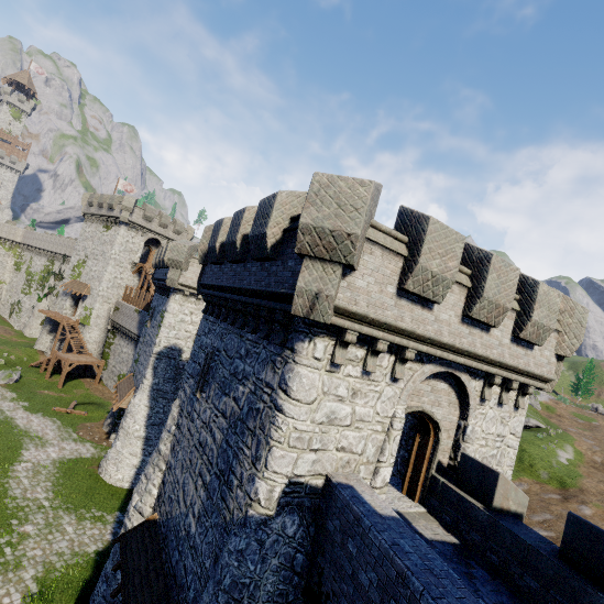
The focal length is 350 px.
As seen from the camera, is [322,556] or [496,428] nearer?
[322,556]

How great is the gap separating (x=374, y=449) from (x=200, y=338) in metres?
9.25

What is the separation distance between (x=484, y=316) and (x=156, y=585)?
494 inches

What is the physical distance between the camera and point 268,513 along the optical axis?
7.92 meters

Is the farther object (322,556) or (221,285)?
(221,285)

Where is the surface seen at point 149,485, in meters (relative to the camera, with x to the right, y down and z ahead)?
(-6.39, 7.67, 14.79)

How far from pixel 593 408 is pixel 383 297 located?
7962 cm

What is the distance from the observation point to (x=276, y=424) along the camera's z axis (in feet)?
26.8

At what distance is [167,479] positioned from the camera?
1391 centimetres

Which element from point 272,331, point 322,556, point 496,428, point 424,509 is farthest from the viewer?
point 496,428

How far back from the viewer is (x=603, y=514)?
105 ft

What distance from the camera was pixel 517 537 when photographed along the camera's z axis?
7.95 meters

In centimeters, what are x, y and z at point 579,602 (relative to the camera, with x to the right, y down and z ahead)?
(522, 565, 663)

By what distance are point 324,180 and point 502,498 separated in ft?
29.9

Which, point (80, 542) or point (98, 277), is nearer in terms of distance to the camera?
point (80, 542)

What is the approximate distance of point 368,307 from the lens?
8173 millimetres

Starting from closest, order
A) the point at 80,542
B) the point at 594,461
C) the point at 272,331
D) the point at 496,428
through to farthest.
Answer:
1. the point at 272,331
2. the point at 496,428
3. the point at 80,542
4. the point at 594,461

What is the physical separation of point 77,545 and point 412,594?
19.8 metres

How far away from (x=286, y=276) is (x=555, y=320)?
8865 mm

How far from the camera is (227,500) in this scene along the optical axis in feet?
30.0

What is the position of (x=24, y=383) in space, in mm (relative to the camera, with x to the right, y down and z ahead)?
(-28881, 8454, 36878)

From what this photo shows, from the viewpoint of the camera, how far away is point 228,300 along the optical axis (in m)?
13.1

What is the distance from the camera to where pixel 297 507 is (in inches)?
324
